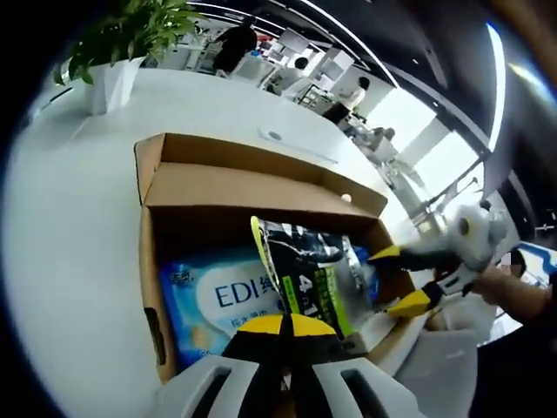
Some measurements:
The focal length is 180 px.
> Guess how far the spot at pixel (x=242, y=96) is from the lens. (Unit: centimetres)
55.6 centimetres
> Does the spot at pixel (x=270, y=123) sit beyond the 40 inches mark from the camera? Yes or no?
No
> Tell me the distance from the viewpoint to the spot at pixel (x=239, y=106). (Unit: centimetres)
47.6 centimetres
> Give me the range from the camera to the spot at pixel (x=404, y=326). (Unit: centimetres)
16.7 centimetres
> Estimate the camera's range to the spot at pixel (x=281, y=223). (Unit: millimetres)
173 millimetres
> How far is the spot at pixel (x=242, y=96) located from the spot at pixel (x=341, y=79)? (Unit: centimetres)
541.4 centimetres
